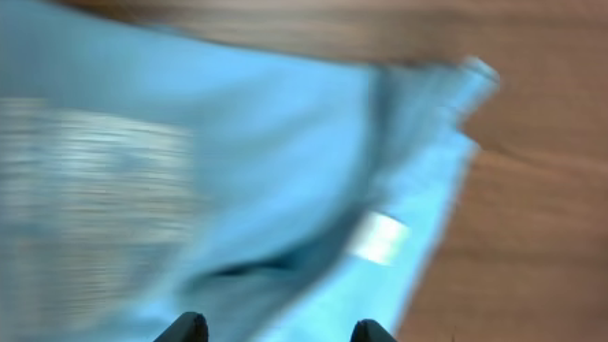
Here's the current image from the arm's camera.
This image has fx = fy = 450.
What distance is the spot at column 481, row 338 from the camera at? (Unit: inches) 13.4 in
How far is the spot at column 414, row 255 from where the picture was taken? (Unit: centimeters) 27.8 cm
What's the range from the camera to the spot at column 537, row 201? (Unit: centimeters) 31.6 cm
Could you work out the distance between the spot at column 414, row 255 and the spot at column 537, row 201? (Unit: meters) 0.107 m
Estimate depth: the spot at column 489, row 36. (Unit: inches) 10.6 in
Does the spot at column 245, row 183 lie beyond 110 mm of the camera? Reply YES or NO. YES
